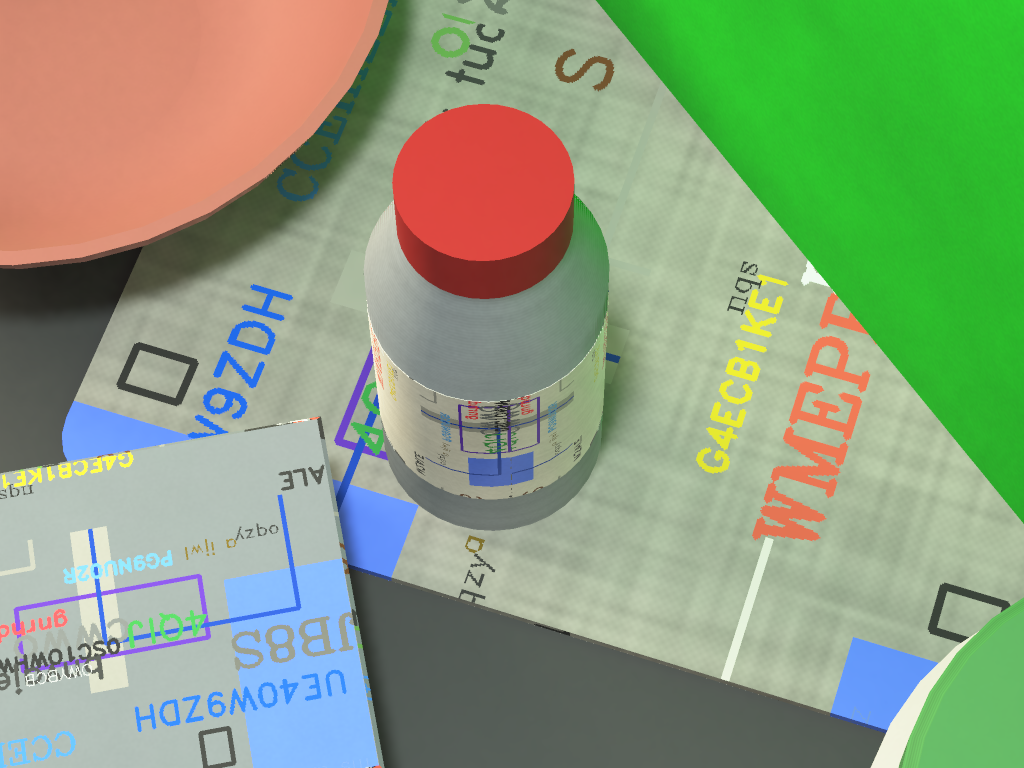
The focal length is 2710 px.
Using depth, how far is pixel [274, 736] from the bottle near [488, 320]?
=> 0.082 m.
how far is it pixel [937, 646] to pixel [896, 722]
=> 0.127 m.
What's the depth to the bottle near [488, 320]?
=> 0.454 m.
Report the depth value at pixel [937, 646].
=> 0.510 m.
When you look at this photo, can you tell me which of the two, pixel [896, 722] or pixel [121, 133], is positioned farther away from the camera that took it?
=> Pixel [121, 133].
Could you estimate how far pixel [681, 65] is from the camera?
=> 0.552 m.
